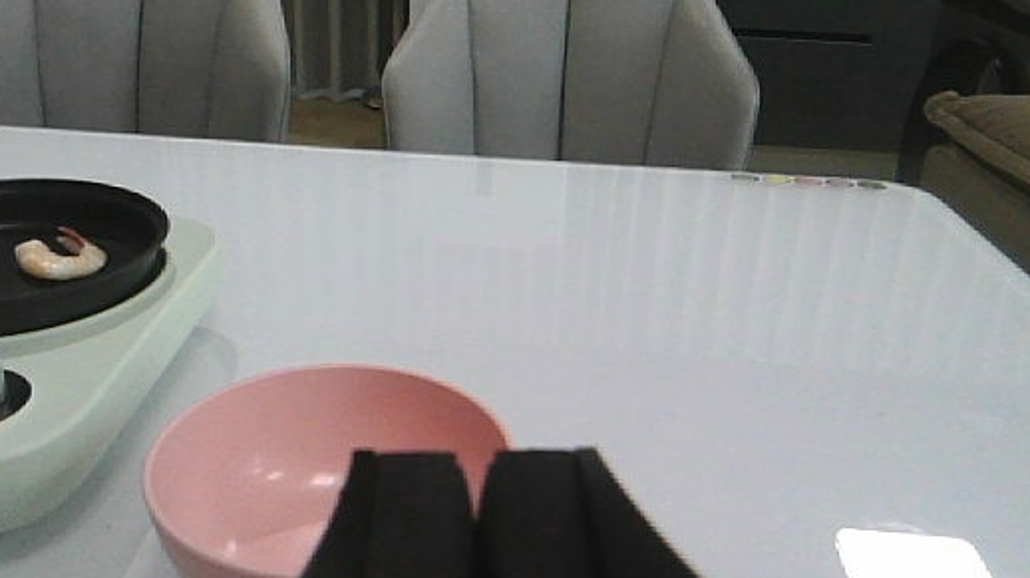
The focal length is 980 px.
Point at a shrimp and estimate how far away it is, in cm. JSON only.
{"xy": [36, 261], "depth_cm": 50.2}
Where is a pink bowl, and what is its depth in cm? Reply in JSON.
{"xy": [245, 475], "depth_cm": 41.2}
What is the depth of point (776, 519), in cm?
43.3
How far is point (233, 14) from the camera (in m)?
1.306
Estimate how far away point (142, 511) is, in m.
0.421
